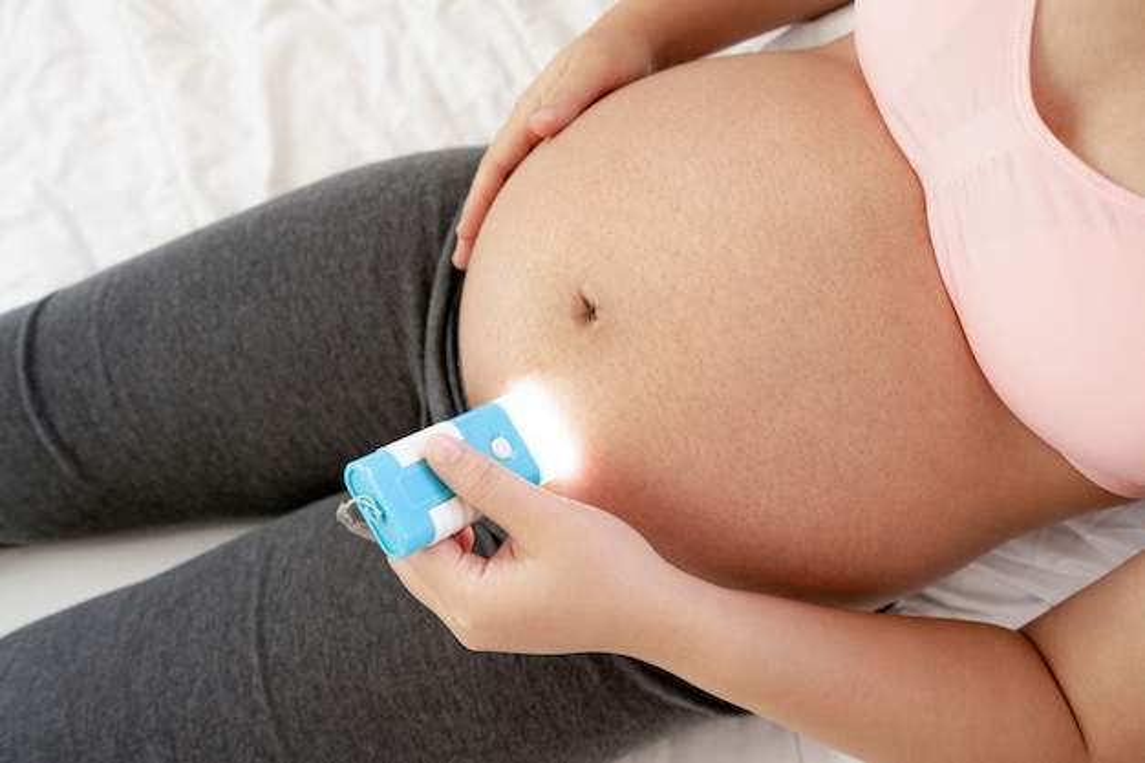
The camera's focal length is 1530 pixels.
How far does the blue flashlight at (x=423, y=493) lie from the point of view of this shot (millimeters)? 707 millimeters.
Width across the blue flashlight at (x=423, y=493), please. I need it in millimeters. 48 millimeters.
Let me know the length of the blue flashlight at (x=423, y=493). I need it in millimeters. 95 millimeters.
